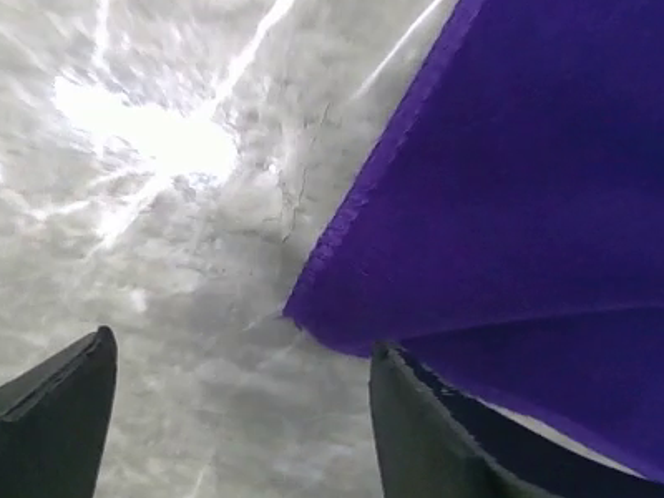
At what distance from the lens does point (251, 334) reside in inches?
8.03

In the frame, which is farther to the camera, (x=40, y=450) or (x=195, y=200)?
(x=195, y=200)

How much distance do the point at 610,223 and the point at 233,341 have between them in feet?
0.375

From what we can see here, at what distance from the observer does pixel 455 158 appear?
18.1 centimetres

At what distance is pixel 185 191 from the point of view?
19.0 cm

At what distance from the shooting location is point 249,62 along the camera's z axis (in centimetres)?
17.7

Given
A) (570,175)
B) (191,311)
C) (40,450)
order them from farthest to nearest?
(191,311) → (570,175) → (40,450)

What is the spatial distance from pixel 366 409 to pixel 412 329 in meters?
0.033

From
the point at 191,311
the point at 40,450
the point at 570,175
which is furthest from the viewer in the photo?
the point at 191,311

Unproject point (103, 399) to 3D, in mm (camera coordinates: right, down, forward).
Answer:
(-49, 32, 135)

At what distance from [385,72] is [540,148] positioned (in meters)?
0.045

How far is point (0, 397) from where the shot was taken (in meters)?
0.098

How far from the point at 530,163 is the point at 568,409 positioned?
0.251 feet

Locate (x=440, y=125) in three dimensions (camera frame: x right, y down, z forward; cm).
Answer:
(2.9, -3.3, 17.8)

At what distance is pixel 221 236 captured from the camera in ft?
0.636

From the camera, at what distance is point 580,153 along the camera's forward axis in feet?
0.582

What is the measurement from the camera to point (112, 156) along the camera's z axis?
0.187 meters

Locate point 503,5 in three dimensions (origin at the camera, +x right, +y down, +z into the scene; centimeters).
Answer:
(4.2, -6.0, 16.7)

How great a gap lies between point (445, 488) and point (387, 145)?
112 mm

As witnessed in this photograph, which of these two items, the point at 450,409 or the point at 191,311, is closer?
the point at 450,409

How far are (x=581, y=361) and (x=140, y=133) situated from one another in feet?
0.474

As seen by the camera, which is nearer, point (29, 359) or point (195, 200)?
point (195, 200)

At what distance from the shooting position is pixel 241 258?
19.6cm
